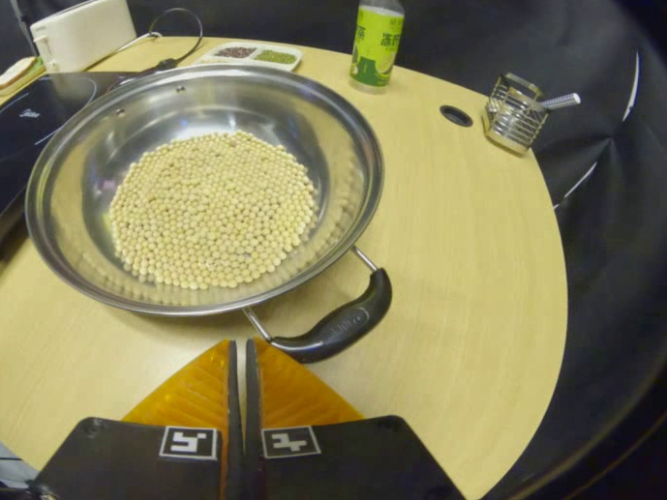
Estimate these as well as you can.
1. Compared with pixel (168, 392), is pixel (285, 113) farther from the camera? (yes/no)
yes
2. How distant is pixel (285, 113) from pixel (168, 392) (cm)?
27.3 cm
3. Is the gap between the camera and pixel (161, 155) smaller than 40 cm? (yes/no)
yes
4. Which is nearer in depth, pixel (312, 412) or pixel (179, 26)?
pixel (312, 412)
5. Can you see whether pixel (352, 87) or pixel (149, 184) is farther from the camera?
pixel (352, 87)
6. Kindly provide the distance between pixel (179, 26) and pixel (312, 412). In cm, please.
81.7 cm
